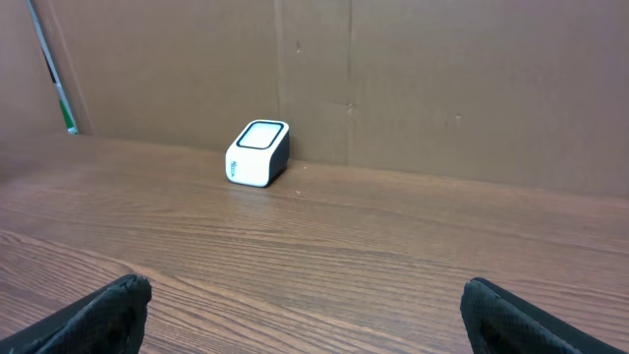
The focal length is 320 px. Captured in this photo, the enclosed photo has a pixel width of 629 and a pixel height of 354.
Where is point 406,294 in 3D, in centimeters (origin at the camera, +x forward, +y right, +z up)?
(33.6, 10.0, -12.5)

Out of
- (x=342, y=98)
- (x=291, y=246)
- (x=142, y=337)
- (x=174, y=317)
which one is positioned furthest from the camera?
(x=342, y=98)

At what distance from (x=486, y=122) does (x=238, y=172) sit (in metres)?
0.44

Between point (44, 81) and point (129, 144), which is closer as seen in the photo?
point (129, 144)

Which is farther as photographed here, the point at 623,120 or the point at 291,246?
the point at 623,120

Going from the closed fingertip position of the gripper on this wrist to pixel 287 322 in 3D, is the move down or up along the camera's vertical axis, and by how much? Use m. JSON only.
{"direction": "down", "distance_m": 0.107}

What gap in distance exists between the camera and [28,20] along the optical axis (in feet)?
2.86

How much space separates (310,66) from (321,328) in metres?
0.47

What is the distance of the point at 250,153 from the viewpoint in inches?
21.98

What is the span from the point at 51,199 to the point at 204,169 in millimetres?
261

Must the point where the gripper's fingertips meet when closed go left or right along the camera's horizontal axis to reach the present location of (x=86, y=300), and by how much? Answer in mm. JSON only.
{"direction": "left", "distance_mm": 53}

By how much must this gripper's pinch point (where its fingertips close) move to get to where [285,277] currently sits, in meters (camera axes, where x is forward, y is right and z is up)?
(0.268, -0.030, -0.081)

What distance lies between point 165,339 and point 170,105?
625mm

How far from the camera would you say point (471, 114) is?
54.3cm

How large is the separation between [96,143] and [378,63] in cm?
73.7

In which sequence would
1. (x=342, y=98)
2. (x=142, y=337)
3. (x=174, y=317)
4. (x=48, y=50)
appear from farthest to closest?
(x=48, y=50), (x=342, y=98), (x=174, y=317), (x=142, y=337)

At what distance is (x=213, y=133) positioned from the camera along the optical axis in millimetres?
759

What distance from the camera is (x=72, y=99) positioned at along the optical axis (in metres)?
0.95

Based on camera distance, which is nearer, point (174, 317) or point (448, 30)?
point (174, 317)

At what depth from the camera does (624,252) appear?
0.39 metres

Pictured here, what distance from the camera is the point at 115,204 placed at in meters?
0.53

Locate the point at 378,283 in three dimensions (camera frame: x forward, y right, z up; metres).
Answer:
(0.351, 0.074, -0.119)

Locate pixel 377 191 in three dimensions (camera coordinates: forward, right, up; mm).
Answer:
(550, 114, -27)

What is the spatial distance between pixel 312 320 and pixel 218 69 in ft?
1.84

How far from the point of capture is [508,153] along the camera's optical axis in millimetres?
547

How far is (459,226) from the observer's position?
448mm

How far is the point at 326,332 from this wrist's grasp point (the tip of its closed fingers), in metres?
0.23
